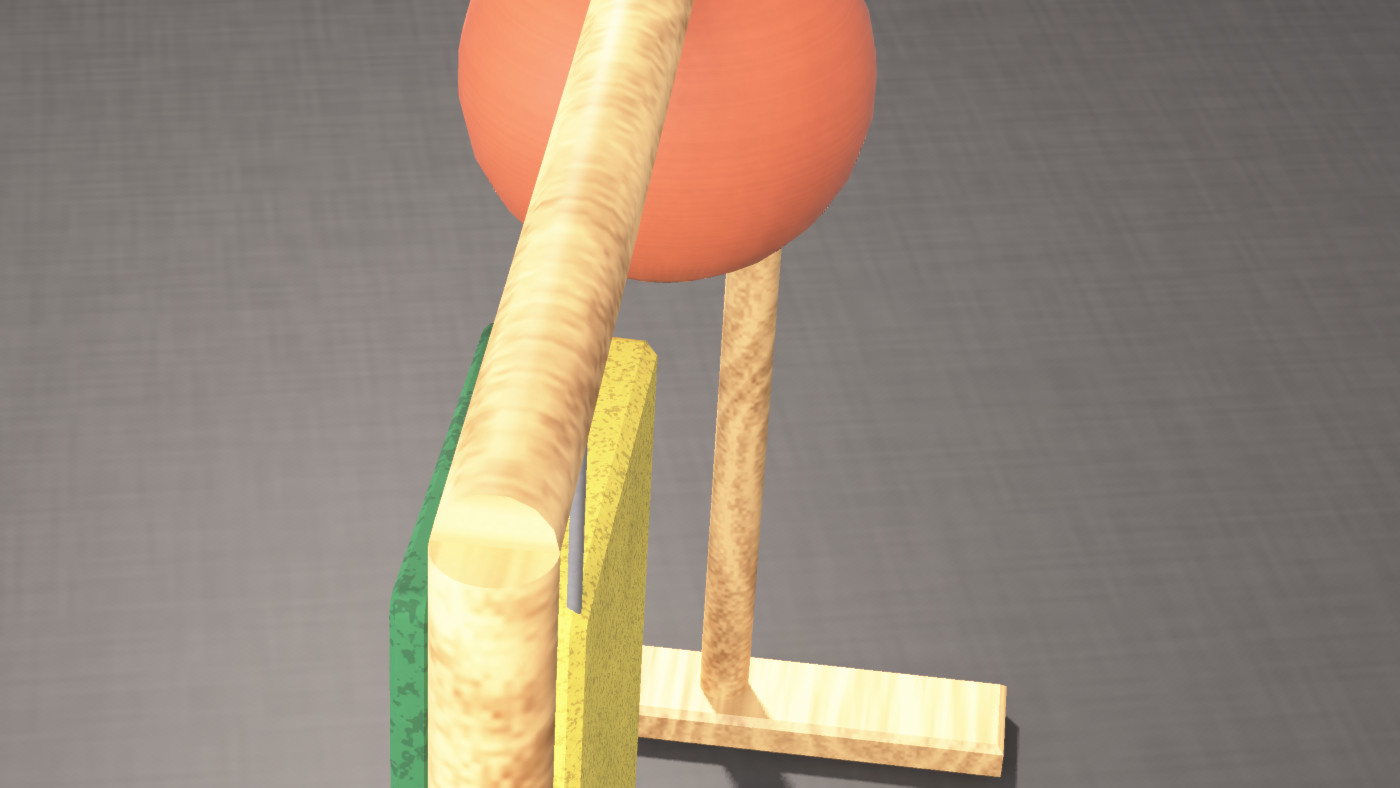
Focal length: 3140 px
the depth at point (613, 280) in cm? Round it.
Around 36 cm.
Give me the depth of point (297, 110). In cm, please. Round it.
Maybe 116 cm.
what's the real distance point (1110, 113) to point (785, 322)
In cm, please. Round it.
roughly 20 cm
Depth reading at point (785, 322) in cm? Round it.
I'd estimate 106 cm.
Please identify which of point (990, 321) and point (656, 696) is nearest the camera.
Point (656, 696) is nearer the lens.
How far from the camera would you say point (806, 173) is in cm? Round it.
It's about 48 cm away.
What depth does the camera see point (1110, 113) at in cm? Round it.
Approximately 119 cm.
